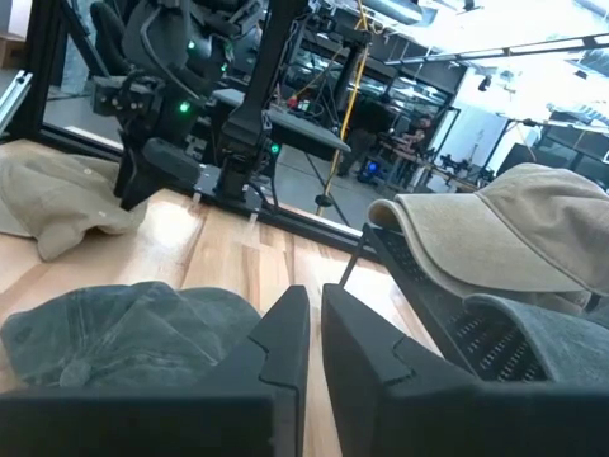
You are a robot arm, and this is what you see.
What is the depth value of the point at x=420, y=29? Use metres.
5.17 m
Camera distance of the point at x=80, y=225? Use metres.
0.40 m
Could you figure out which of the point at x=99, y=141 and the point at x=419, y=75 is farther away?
the point at x=419, y=75
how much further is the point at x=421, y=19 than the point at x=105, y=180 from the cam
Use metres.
4.63 m
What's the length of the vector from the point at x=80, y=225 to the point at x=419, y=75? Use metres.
5.61 m
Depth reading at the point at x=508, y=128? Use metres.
5.23 m
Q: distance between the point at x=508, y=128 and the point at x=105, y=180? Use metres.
5.61 m
